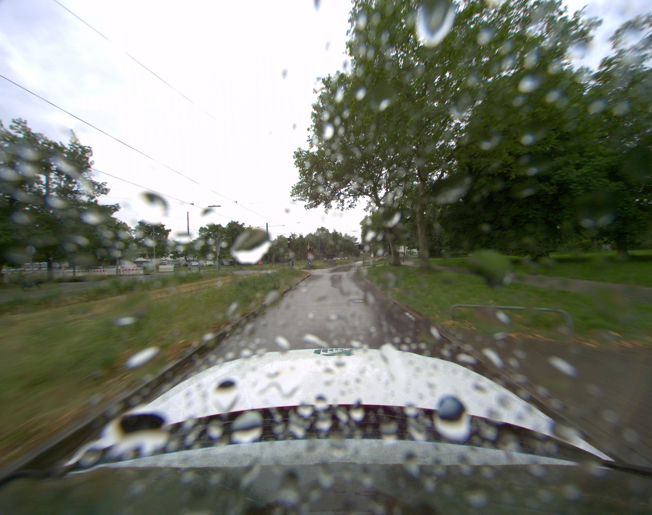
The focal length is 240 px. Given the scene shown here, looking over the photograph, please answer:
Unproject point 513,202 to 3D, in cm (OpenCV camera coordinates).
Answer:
(1319, -385, 1758)

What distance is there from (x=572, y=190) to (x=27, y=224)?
3696 centimetres

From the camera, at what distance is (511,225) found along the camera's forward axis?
17.9 m

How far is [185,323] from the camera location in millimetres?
4738

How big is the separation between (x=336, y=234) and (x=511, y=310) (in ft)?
159

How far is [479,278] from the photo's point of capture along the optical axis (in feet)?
34.8

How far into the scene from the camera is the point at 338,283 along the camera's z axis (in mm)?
14902

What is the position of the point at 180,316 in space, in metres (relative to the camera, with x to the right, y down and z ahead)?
(-3.40, 1.36, 5.54)

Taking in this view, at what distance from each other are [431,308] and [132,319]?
670 centimetres

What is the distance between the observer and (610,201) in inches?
631

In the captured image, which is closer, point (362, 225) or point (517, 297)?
point (517, 297)

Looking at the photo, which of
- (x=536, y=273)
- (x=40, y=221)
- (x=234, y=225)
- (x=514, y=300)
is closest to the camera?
(x=514, y=300)

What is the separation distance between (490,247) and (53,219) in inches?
1280

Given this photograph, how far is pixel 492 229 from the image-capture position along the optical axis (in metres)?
19.2

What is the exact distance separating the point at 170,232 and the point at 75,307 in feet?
122

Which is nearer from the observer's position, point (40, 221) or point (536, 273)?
point (536, 273)

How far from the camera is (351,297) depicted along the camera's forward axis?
9490 mm

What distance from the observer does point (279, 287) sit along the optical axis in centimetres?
1020

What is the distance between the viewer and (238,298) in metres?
7.36

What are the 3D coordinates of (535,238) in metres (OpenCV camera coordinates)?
(13.96, -1.21, 16.64)

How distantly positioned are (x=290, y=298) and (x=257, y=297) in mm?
1382

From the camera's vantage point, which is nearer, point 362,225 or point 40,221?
point 40,221

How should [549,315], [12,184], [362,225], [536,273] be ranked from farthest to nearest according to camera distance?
[362,225] → [12,184] → [536,273] → [549,315]
